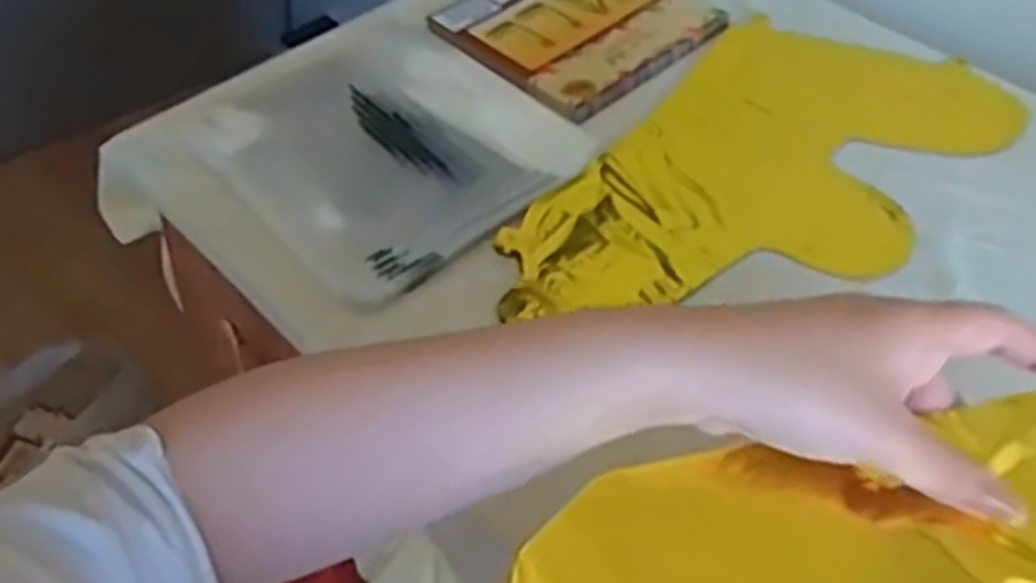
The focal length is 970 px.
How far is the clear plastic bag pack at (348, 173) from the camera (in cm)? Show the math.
Edge pixels: (186, 136), (594, 149)
Real size ≈ 28.8 cm
Apparent size = sqrt((594 - 186)^2 + (149 - 136)^2) = 408 px
Depth = focal length * real size / apparent size = 970 * 28.8 / 408 = 68.5 cm
